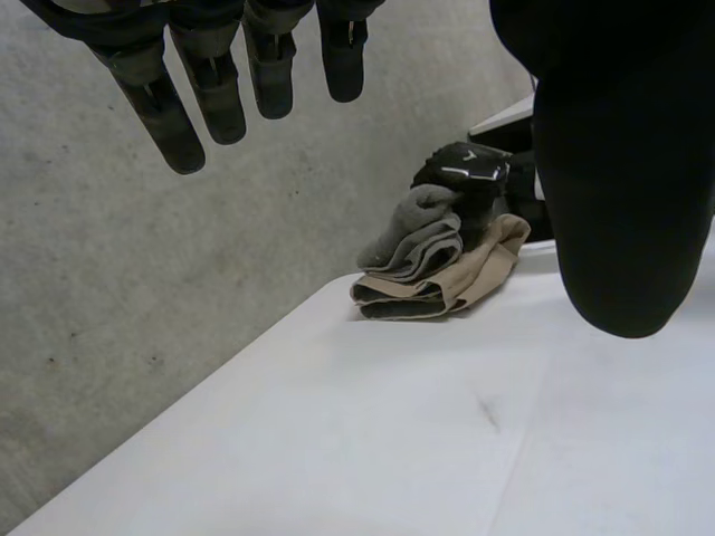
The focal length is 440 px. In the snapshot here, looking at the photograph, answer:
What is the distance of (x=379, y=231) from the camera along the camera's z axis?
116.8 centimetres

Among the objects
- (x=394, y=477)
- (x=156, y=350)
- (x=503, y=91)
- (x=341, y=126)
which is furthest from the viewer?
(x=503, y=91)

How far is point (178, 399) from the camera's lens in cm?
69.2

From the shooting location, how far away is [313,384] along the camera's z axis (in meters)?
0.56

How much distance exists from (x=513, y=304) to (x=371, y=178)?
2.296 ft

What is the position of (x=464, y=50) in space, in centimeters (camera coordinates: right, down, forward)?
(42.9, -89.9, 177.1)

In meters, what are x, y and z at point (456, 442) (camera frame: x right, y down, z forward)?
(0.082, 0.144, 0.368)

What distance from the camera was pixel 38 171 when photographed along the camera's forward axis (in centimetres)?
58.1

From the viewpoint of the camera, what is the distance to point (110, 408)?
2.015 ft

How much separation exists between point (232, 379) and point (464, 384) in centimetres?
38.7

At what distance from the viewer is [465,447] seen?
360 millimetres

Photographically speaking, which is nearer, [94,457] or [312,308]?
[94,457]

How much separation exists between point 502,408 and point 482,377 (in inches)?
2.12

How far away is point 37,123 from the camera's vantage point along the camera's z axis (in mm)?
586

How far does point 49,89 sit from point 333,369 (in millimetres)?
549

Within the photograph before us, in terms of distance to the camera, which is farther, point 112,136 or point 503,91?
point 503,91

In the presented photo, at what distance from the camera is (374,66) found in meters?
1.24

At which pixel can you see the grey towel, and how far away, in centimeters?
(416,237), 60.4 centimeters
